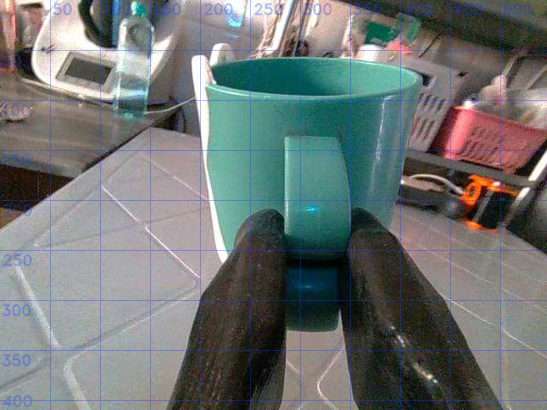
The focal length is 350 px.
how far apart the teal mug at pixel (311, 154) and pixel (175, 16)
Roughly 926 mm

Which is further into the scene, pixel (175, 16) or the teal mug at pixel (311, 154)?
Pixel (175, 16)

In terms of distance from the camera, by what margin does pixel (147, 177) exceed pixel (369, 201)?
Roughly 343 mm

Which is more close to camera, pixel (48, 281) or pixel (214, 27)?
Pixel (48, 281)

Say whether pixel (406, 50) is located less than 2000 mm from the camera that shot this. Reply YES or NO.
YES

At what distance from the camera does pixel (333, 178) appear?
Roughly 84 mm

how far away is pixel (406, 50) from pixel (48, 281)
Roughly 815 mm

